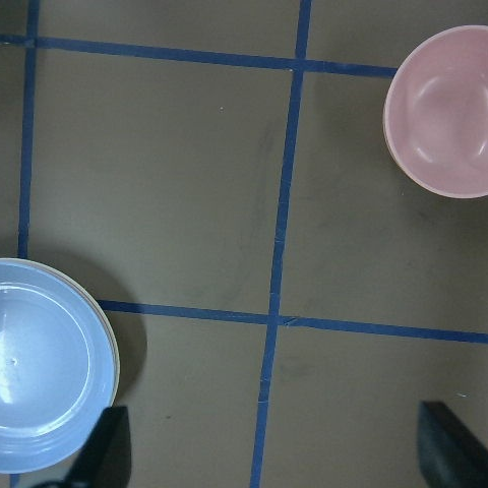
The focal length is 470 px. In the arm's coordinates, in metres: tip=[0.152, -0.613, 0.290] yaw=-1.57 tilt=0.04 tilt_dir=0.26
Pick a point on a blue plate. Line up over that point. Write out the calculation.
Blue plate: at (13, 375)
Going straight down, the gripper lands at: (252, 282)
Error right in the picture ≈ -0.236 m
Error up in the picture ≈ -0.087 m
Picture right, in the arm's axes = (cos(yaw), sin(yaw)) = (cos(-1.57), sin(-1.57)) = (0.001, -1.000)
Picture up, in the arm's axes = (-sin(yaw), cos(yaw)) = (1.000, 0.001)
Move = error right · picture right + error up · picture up = -0.236 · (0.001, -1.000) + (-0.087) · (1.000, 0.001) = (-0.087, 0.236) m
Target = tip + move = (0.152, -0.613) + (-0.087, 0.236) = (0.065, -0.377) m
Length of the move = √((-0.087)² + 0.236²) = 0.252 m
Lined up before moving (within 0.02 m)? 0.252 ≥ 0.02, so no
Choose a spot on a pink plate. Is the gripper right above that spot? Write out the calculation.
Pink plate: at (468, 116)
Going straight down, the gripper lands at: (252, 282)
Error right in the picture ≈ 0.195 m
Error up in the picture ≈ 0.150 m
Picture right, in the arm's axes = (cos(yaw), sin(yaw)) = (cos(-1.57), sin(-1.57)) = (0.001, -1.000)
Picture up, in the arm's axes = (-sin(yaw), cos(yaw)) = (1.000, 0.001)
Move = error right · picture right + error up · picture up = 0.195 · (0.001, -1.000) + 0.150 · (1.000, 0.001) = (0.150, -0.195) m
Target = tip + move = (0.152, -0.613) + (0.150, -0.195) = (0.302, -0.808) m
Length of the move = √(0.150² + (-0.195)²) = 0.246 m
Lined up (within 0.02 m)? 0.246 ≥ 0.02, so no
